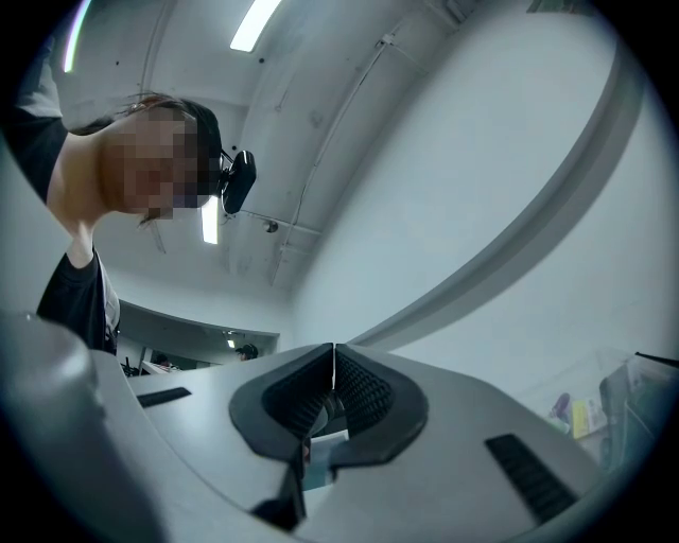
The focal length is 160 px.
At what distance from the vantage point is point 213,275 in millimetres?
2727

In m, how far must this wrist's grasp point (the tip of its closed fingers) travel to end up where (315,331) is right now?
1.846

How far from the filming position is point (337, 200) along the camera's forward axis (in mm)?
2013

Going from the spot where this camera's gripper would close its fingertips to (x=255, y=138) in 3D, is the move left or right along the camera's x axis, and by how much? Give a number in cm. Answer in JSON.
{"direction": "left", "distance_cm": 91.6}

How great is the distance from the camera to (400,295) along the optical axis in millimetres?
862

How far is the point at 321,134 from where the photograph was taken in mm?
1532

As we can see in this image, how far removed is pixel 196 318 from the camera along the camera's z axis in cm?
218.4

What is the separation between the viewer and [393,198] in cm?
106.1

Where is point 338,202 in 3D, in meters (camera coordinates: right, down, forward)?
(0.051, -0.854, 1.977)

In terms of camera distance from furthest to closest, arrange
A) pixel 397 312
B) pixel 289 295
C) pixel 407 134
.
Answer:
pixel 289 295 > pixel 407 134 > pixel 397 312

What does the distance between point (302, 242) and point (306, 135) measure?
147.3 centimetres

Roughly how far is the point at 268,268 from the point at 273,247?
597 mm

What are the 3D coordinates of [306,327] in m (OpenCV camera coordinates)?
(-0.400, 0.816, 2.123)

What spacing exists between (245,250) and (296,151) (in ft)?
6.140

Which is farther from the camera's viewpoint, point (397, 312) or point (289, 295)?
point (289, 295)

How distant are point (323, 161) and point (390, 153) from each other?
797mm

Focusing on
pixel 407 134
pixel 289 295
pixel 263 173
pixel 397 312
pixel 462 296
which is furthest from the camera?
pixel 289 295

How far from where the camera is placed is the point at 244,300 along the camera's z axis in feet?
9.130

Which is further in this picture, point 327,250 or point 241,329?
point 241,329

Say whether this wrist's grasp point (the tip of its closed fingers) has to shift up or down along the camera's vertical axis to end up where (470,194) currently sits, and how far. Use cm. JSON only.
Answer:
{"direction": "up", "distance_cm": 39.0}

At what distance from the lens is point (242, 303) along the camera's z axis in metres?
2.731

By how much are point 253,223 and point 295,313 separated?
1663mm

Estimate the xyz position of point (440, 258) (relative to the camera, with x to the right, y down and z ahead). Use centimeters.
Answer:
(50.0, -4.7, 67.7)

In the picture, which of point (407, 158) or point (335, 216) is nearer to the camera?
point (407, 158)

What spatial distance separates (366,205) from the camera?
1.372 meters

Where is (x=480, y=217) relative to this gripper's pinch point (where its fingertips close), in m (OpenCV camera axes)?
(0.619, -0.266, 0.417)

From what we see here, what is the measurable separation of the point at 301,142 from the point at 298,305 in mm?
2359
